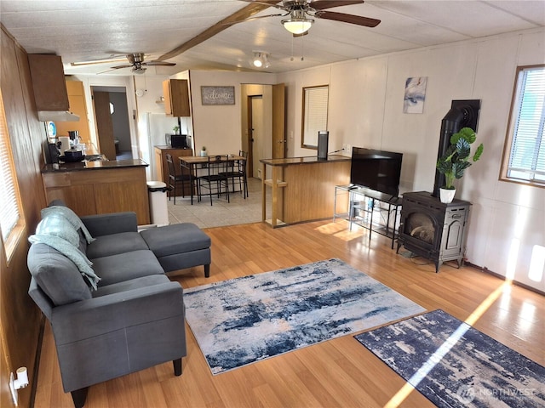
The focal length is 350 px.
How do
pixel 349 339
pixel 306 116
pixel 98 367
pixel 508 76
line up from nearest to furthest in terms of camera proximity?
pixel 98 367 < pixel 349 339 < pixel 508 76 < pixel 306 116

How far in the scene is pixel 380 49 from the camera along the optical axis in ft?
15.0

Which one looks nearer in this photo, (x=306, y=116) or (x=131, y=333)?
(x=131, y=333)

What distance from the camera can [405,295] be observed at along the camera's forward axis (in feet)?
10.9

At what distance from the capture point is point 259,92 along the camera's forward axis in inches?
332

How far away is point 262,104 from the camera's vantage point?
8.07 meters

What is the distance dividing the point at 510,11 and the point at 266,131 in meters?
5.61

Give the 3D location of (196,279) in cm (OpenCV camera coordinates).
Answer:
(-78, 77, 360)

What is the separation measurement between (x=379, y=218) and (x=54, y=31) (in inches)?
174

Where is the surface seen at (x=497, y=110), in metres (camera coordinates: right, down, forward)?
(2.24, -0.93, 3.50)

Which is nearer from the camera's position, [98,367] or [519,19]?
[98,367]

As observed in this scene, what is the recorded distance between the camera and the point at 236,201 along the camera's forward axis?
6699 mm

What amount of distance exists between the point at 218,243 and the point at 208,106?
3.53m

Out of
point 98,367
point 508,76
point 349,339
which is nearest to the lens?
point 98,367

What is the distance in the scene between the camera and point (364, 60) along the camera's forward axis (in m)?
5.09

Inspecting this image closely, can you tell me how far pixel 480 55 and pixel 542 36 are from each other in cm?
56

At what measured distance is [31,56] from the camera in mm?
3990

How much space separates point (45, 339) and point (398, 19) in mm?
4058

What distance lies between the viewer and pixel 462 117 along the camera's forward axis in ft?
12.2

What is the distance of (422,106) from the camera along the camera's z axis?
14.1 feet

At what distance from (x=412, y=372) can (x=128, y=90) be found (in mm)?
8458

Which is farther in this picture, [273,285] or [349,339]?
[273,285]

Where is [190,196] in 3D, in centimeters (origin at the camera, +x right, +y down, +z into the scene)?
(-169, -15, 724)
